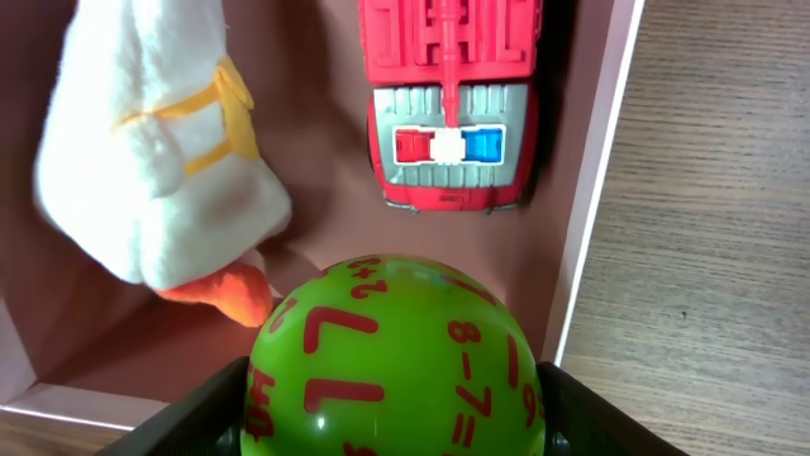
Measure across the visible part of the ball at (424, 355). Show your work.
Actual span ≈ 5.6 cm
Endpoints: (251, 355), (532, 355)
Span in pixels = 532 - 251 = 281 px
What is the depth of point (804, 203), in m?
0.171
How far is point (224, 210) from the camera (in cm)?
15.3
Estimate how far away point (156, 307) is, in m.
0.208
